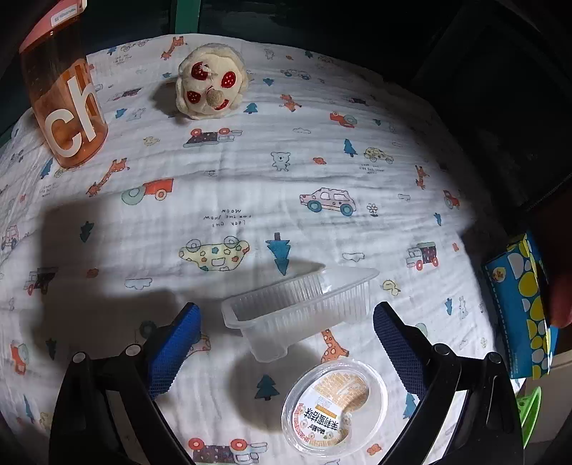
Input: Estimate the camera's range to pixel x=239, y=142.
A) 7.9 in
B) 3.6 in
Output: A) 7.9 in
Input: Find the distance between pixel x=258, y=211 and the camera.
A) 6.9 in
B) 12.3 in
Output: A) 6.9 in
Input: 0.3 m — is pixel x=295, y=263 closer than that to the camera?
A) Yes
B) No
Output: A) Yes
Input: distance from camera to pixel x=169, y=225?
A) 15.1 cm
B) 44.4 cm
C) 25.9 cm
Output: A) 15.1 cm
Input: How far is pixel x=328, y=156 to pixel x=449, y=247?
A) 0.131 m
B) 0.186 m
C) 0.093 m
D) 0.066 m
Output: B) 0.186 m
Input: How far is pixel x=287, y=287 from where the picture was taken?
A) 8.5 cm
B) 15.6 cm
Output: B) 15.6 cm
